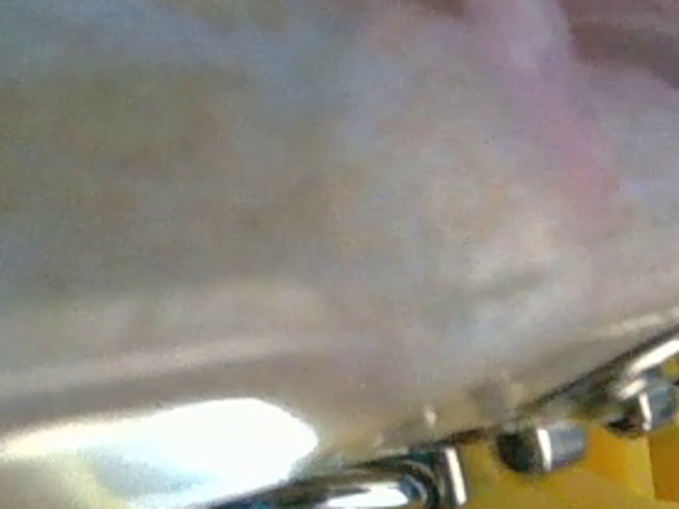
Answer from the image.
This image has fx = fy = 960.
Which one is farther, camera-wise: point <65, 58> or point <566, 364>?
Point <566, 364> is the more distant one.
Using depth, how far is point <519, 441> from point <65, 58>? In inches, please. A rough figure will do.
About 2 inches.
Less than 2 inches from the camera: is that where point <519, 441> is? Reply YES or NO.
NO.
